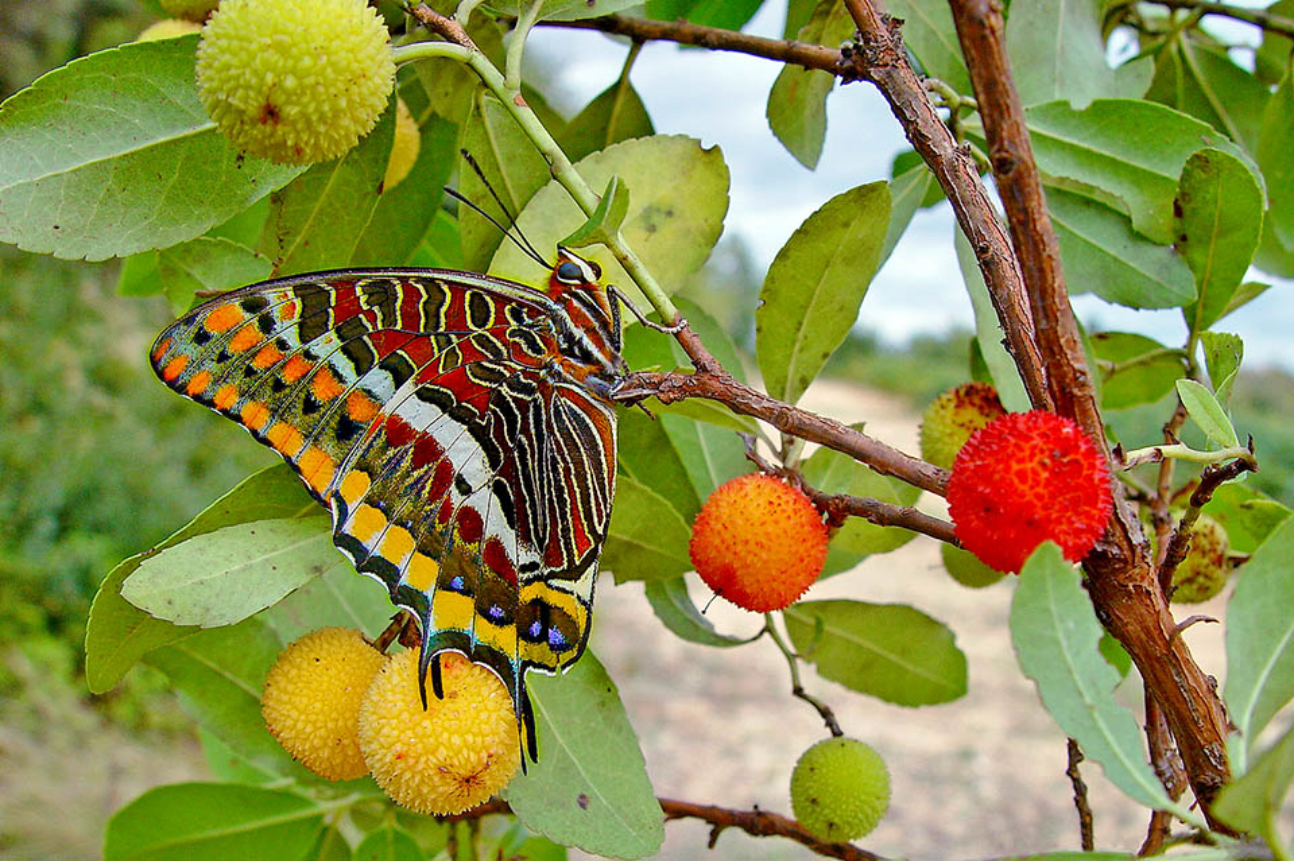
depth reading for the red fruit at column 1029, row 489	17 centimetres.
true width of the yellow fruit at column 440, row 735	2 centimetres.
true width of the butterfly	6 centimetres.
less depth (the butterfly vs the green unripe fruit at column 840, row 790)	The butterfly.
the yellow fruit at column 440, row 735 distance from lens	20 centimetres.
